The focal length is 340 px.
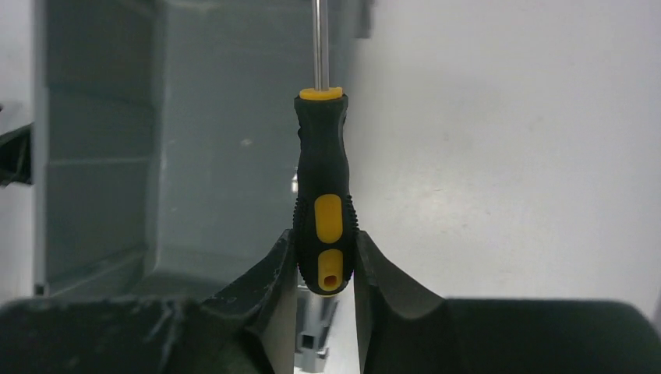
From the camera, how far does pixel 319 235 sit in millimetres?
123

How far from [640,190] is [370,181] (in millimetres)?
317

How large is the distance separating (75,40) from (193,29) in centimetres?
14.6

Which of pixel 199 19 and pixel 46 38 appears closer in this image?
pixel 46 38

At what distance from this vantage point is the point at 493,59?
397 mm

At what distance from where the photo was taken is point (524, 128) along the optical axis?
1.317ft

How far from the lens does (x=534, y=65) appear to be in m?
0.392

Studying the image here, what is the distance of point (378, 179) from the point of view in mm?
433

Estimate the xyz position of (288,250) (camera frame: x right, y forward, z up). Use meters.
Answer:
(-0.014, 0.110, -0.020)

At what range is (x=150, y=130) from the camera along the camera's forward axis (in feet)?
1.482

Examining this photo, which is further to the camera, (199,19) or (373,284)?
(199,19)

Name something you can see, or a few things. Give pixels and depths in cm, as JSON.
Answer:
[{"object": "screwdriver", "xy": [321, 174], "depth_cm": 12.1}]

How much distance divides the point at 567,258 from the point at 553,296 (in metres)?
0.052

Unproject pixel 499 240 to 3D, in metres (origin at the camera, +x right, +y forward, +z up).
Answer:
(0.212, 0.422, -0.063)

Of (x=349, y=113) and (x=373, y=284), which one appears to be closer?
(x=373, y=284)

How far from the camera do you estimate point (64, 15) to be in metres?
0.317

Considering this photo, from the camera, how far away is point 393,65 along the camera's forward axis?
1.354 feet

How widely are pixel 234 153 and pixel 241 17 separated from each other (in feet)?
0.574
